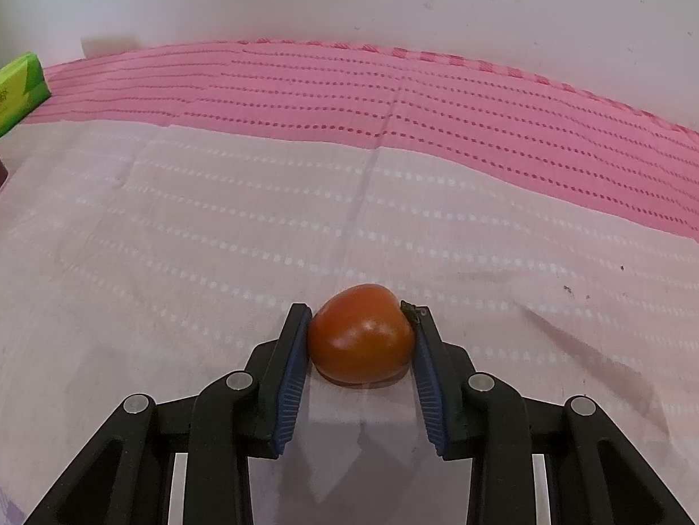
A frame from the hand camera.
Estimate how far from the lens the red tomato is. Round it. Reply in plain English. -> I'd say 10 cm.
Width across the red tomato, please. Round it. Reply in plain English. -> I'd put it at 3 cm.
